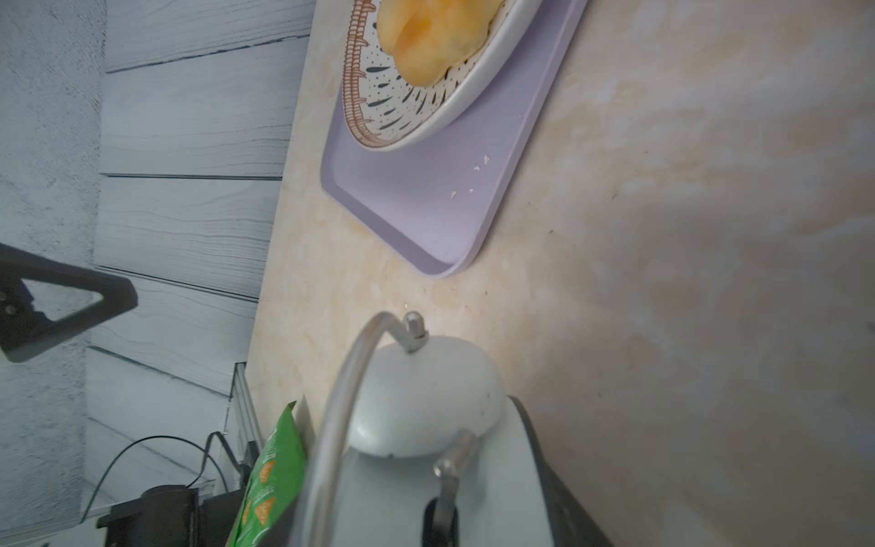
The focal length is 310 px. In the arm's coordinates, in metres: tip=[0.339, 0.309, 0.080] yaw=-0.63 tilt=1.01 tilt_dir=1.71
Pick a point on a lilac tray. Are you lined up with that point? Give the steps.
Lilac tray: pixel (396, 188)
Spot straight below the gripper: (435, 466)
Gap right in the image ≈ -0.106 m
Gap up in the image ≈ 0.148 m
Image right, in the arm's axes = (cos(yaw), sin(yaw)) = (cos(-0.63), sin(-0.63)) = (0.808, -0.589)
Image up, in the arm's axes = (-sin(yaw), cos(yaw)) = (0.589, 0.808)
Move = gap right × image right + gap up × image up = -0.106 × (0.808, -0.589) + 0.148 × (0.589, 0.808) = (0.002, 0.182) m
Target = tip + move = (0.339, 0.309) + (0.002, 0.182) = (0.341, 0.491) m
Distance to move = √(0.002² + 0.182²) = 0.182 m
Lined up (within 0.02 m)? 0.182 ≥ 0.02, so no
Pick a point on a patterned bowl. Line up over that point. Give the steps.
Patterned bowl: pixel (393, 112)
Spot straight below the gripper: (435, 466)
Gap right in the image ≈ -0.084 m
Gap up in the image ≈ 0.187 m
Image right, in the arm's axes = (cos(yaw), sin(yaw)) = (cos(-0.63), sin(-0.63)) = (0.808, -0.589)
Image up, in the arm's axes = (-sin(yaw), cos(yaw)) = (0.589, 0.808)
Move = gap right × image right + gap up × image up = -0.084 × (0.808, -0.589) + 0.187 × (0.589, 0.808) = (0.042, 0.201) m
Target = tip + move = (0.339, 0.309) + (0.042, 0.201) = (0.381, 0.510) m
Distance to move = √(0.042² + 0.201²) = 0.205 m
Lined up already (within 0.02 m)? 0.205 ≥ 0.02, so no
